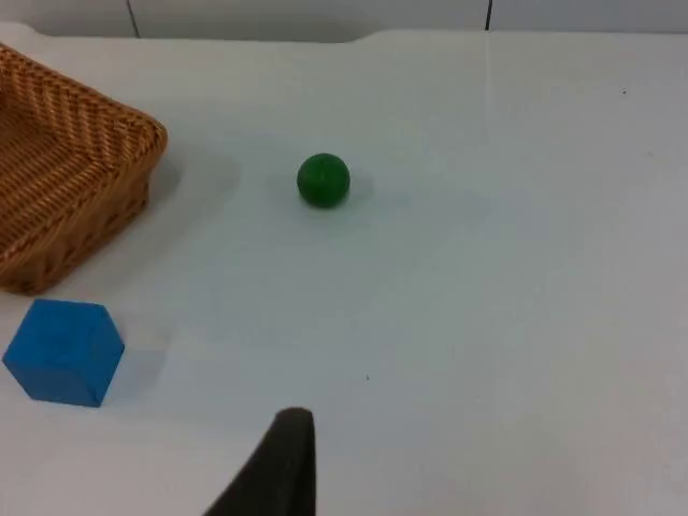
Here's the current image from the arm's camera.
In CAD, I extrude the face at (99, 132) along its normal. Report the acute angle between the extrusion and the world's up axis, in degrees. 74 deg.
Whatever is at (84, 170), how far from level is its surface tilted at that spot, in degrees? 2 deg.
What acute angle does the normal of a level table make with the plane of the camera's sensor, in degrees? 48 deg.
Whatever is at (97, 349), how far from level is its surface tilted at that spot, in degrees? 90 deg.
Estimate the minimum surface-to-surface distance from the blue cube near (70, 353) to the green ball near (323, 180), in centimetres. 18.4 centimetres.
